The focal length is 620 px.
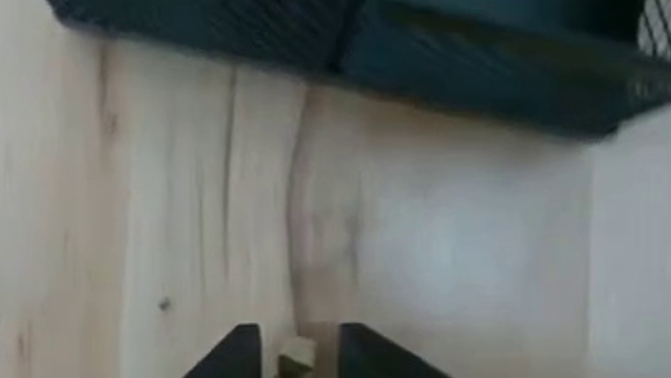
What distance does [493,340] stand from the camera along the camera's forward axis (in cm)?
11.8

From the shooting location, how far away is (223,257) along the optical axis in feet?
0.379

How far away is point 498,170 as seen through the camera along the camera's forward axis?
12.3 centimetres

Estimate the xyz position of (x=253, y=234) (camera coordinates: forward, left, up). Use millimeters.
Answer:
(117, 16, -9)

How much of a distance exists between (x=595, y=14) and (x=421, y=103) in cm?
3.6

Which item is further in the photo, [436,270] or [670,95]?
[436,270]

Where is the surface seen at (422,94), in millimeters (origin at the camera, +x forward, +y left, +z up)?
(116, -15, 17)

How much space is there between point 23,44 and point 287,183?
5.9 centimetres

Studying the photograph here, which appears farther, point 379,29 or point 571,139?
point 571,139

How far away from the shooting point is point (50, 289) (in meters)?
0.111

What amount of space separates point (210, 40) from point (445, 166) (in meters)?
0.050

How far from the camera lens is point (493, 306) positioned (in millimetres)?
119

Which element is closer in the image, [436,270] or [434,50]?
[434,50]

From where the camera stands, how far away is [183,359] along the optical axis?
0.366ft

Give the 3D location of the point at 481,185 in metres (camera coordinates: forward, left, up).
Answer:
(0.122, -0.027, 0.000)

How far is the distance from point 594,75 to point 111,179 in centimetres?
8.3

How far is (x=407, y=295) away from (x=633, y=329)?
4.2 centimetres

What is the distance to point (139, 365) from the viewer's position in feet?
0.363

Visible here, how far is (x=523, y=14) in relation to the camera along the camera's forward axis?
123 mm

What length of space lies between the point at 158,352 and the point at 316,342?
30mm

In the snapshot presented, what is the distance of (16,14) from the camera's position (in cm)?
11.8
